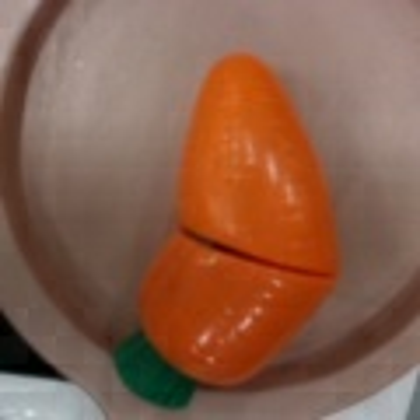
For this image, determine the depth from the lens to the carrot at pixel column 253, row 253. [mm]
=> Looks like 114 millimeters.
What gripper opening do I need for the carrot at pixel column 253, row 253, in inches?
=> I'd estimate 1.4 inches.
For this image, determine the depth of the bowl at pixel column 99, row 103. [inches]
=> About 5.3 inches.
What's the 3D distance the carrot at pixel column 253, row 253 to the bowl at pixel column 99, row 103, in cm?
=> approx 5.6 centimeters
